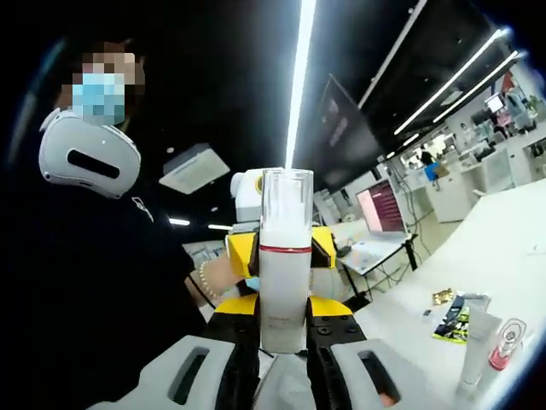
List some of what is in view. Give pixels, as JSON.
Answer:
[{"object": "tube", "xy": [474, 346]}]

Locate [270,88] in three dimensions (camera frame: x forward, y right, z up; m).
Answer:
(2.038, -0.184, 1.705)

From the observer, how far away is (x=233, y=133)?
265.4cm

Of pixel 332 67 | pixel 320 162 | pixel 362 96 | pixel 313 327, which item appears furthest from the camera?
pixel 362 96

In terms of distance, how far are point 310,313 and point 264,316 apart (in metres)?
0.028

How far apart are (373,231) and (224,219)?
209.37 inches

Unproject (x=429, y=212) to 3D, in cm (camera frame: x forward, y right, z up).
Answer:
(294.6, 311.1, 1.7)

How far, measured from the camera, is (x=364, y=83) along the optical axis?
93.50 inches

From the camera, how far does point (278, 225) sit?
0.312ft

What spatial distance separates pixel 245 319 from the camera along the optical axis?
75 mm

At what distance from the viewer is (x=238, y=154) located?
3.279m

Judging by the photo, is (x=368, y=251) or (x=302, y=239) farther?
(x=368, y=251)

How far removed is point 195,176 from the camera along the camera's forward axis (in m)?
2.637

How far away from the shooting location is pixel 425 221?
285.1cm

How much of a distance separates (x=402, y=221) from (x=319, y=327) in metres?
0.666

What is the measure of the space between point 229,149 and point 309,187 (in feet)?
10.711

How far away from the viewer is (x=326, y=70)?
2002 millimetres

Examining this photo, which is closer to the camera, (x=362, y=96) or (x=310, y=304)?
(x=310, y=304)
